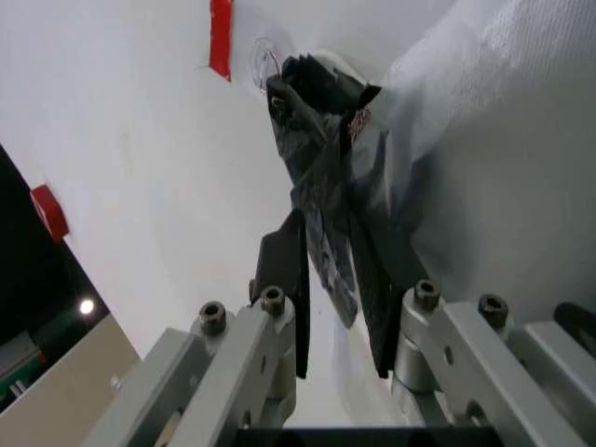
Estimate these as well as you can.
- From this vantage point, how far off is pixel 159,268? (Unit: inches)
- 19.1 in
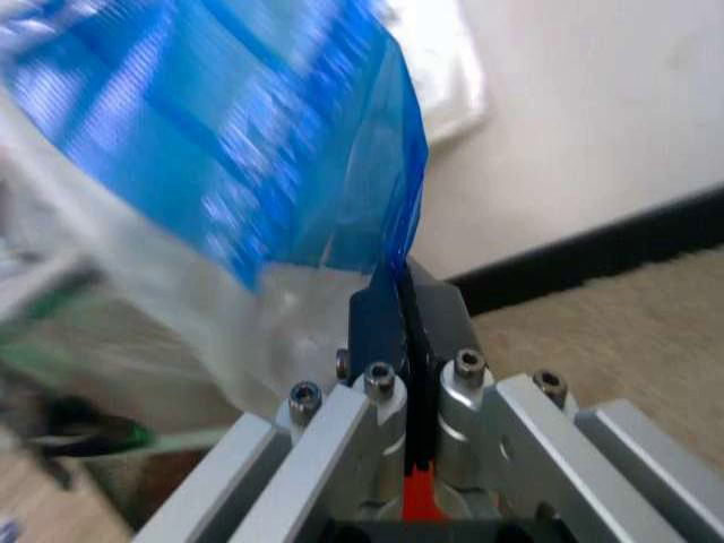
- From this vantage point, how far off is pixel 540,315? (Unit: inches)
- 17.0 in
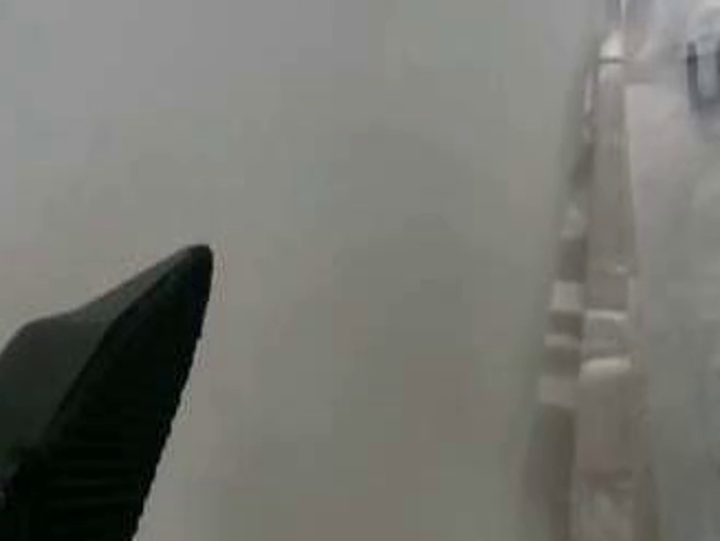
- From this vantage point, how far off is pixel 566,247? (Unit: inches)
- 18.2 in
